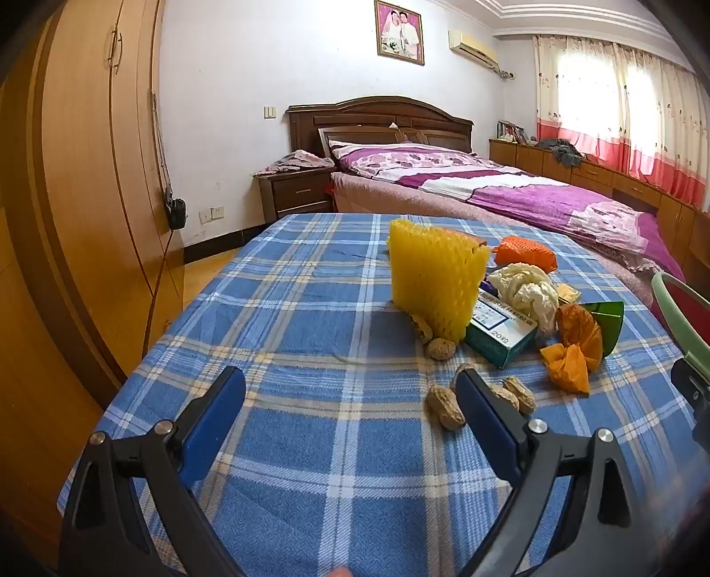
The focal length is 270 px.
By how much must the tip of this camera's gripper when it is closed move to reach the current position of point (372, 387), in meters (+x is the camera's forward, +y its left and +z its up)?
(0.034, -0.013, -0.024)

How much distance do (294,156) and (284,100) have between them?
0.490 metres

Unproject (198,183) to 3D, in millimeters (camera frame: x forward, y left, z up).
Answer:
(1546, 1054, 752)

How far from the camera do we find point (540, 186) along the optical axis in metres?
1.312

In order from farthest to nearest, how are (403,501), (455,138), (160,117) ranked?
1. (455,138)
2. (160,117)
3. (403,501)

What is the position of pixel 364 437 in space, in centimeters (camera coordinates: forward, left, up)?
(13.4, -0.7, -7.9)

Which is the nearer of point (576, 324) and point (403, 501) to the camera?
point (403, 501)

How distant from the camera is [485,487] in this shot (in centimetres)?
10.0

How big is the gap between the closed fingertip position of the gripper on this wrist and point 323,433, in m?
0.046

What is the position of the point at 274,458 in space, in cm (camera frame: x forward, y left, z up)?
(12.3, 4.2, -8.8)

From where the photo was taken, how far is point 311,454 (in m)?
0.126

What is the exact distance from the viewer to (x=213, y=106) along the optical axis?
1350 mm

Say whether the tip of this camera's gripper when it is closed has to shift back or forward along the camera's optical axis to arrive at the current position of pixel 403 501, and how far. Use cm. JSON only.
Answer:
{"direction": "back", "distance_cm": 2.9}

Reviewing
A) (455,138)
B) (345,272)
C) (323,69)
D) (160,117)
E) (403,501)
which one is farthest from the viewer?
(455,138)

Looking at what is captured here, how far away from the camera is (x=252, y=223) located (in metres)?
1.886

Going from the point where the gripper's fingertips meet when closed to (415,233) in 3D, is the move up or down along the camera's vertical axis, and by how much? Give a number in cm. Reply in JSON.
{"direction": "up", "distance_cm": 7.6}

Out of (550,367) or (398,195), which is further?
(398,195)

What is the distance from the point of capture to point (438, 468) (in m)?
0.114

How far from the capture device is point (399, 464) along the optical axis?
11.9cm

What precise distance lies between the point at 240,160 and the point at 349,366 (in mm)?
1918

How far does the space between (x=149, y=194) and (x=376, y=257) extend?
1068 mm

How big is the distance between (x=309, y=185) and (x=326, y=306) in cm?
158.0

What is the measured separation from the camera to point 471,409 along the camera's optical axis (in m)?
0.090

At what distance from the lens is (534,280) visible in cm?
19.0

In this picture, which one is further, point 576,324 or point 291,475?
point 576,324

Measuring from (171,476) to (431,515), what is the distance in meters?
0.111

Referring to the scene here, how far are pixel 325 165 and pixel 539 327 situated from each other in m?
1.755
